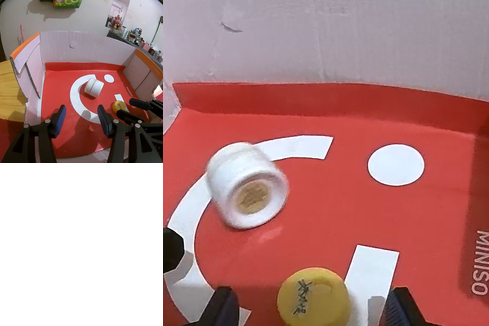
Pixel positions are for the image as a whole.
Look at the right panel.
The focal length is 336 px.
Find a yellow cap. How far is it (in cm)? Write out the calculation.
Pixel: (314, 303)
Opposite edges: (279, 313), (349, 297)
Size in pixels = √((349 - 279)² + (313 - 297)²) = 72 px
True size ≈ 2.9 cm
Depth = focal length × true size / size in pixels = 336 × 2.9 / 72 = 13.5 cm
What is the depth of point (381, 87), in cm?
18.9
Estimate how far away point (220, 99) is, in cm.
23.5
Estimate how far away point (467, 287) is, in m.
0.132
